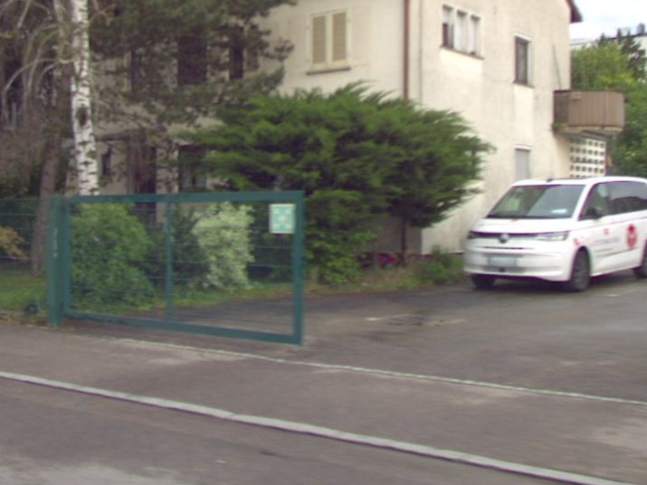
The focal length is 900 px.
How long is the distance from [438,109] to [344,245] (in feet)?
17.6

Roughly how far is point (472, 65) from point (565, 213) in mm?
6368

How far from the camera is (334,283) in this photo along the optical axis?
15.7 meters

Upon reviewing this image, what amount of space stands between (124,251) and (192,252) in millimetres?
1164

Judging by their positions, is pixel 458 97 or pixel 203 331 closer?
pixel 203 331

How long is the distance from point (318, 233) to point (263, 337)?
543 cm

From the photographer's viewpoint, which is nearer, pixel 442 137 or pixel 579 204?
pixel 442 137

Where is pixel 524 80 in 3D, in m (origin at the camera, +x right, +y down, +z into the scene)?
(5.10, -4.05, 23.90)

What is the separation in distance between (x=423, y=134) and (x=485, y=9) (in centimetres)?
716

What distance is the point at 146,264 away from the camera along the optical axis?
12907 millimetres

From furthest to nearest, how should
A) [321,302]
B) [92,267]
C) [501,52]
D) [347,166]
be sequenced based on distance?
[501,52] → [347,166] → [321,302] → [92,267]

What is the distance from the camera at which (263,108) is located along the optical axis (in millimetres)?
15702

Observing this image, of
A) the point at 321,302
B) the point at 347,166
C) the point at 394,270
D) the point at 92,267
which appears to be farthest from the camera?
the point at 394,270

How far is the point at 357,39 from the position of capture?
65.3ft

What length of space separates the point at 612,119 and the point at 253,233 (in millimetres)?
13614

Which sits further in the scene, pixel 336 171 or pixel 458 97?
pixel 458 97

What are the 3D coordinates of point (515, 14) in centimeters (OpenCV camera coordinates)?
(472, -554, 2302)

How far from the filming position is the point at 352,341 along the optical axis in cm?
1030

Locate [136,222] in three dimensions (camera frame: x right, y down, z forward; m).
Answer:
(-2.72, -0.28, 12.88)

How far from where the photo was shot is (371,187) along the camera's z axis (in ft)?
50.5

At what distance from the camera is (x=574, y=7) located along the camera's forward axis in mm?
26045

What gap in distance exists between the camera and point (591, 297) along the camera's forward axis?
1465cm

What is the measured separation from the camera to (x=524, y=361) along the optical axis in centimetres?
922
